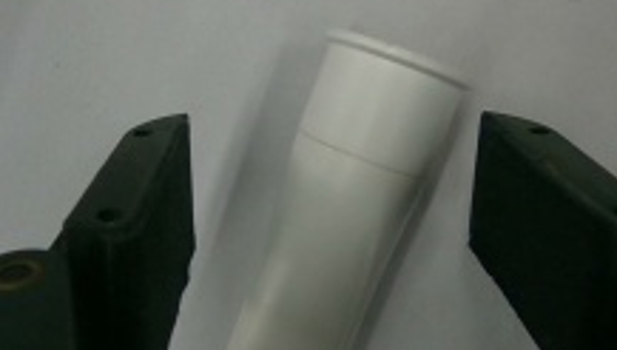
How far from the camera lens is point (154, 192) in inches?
2.95

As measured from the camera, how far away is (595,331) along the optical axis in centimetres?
7.3

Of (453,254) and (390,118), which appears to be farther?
(453,254)

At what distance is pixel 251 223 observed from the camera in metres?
0.124

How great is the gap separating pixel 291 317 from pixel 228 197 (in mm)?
31

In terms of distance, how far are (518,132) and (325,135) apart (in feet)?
0.095

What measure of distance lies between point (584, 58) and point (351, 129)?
5.2cm

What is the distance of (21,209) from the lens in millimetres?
127

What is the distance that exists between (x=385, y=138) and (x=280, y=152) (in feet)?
0.101

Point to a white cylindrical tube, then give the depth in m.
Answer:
(342,203), 0.099 m

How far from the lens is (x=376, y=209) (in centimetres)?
10.0

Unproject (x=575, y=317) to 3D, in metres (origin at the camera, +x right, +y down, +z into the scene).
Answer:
(0.032, 0.017, 0.076)

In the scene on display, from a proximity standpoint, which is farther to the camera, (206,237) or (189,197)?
(206,237)

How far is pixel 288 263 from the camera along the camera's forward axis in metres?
0.102

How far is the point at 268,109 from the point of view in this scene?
0.400ft

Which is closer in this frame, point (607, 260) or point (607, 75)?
point (607, 260)

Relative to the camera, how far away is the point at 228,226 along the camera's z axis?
125 millimetres

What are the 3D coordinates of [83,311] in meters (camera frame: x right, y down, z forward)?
(-0.024, 0.015, 0.067)
